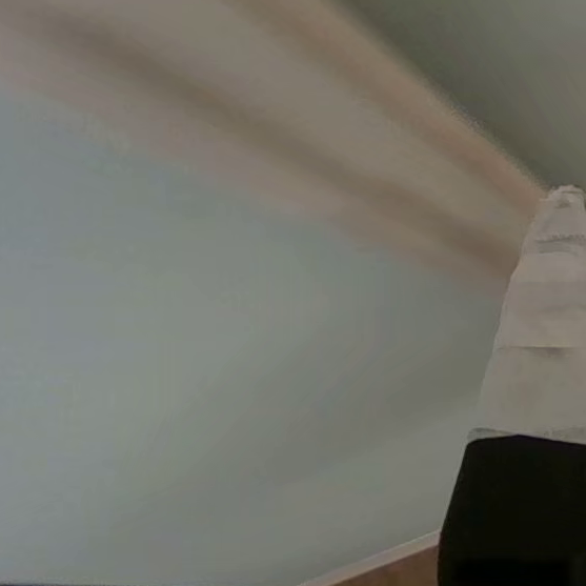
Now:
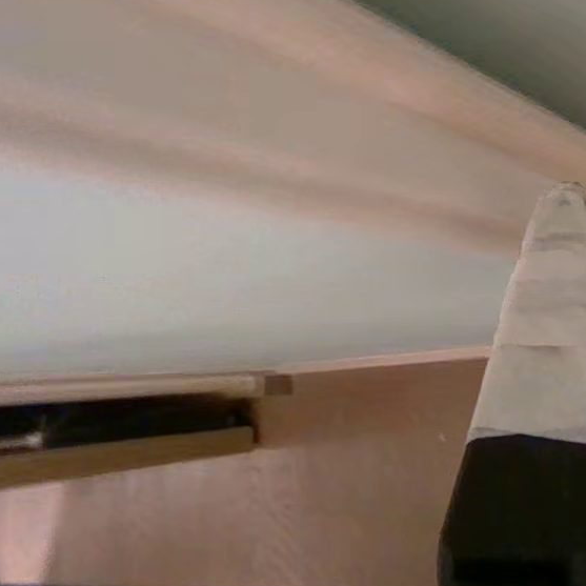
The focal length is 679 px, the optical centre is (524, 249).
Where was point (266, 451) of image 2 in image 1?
out of view
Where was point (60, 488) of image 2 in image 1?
out of view
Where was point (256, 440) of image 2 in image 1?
out of view
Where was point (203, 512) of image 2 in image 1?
out of view
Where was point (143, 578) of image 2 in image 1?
out of view
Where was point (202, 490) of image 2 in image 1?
out of view
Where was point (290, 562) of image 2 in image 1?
out of view
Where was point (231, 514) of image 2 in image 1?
out of view
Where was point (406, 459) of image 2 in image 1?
out of view
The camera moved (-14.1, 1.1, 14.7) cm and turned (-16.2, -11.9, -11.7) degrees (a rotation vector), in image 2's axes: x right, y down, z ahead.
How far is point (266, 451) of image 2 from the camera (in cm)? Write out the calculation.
Same point in image 1: out of view, so can't triangulate
Depth: about 118.3 cm
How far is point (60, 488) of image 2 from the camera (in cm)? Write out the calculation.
Same point in image 1: out of view, so can't triangulate
Depth: about 152.1 cm
